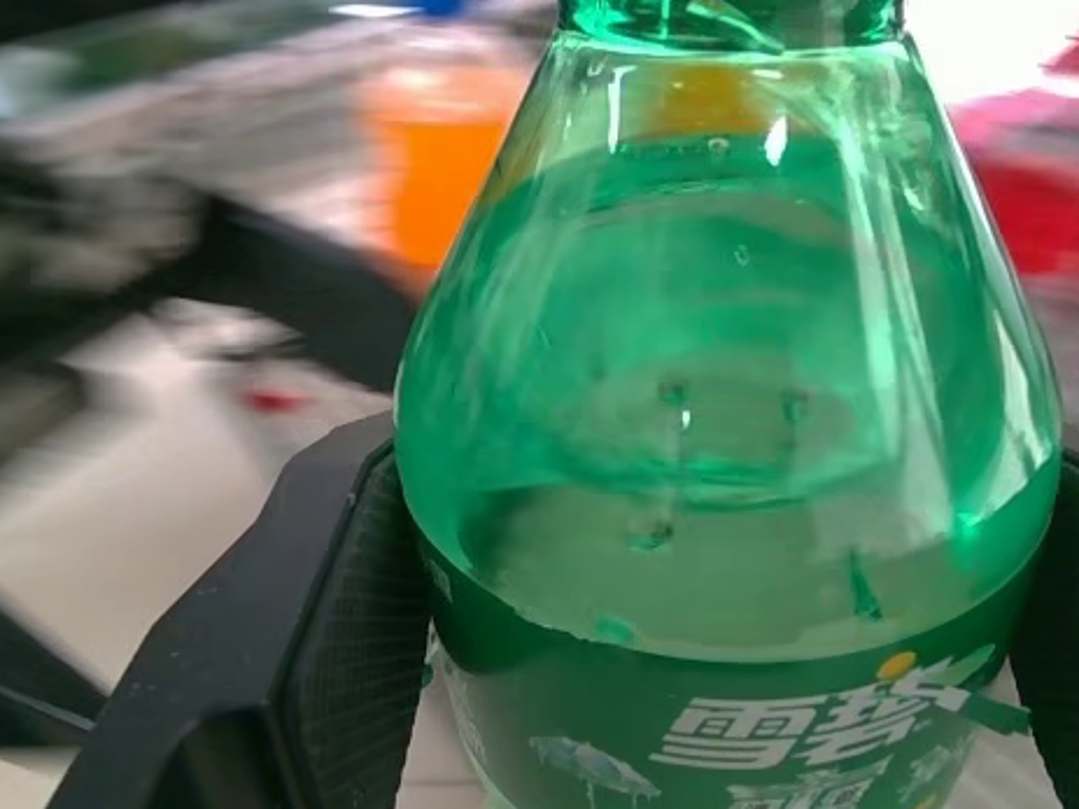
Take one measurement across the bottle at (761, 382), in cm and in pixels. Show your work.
Real span ≈ 5.3 cm
Endpoints: (399, 382), (1054, 382)
Span in pixels = 1054 - 399 = 655 px
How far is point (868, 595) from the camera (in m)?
0.064
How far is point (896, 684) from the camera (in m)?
0.067
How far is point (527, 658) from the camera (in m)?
0.069
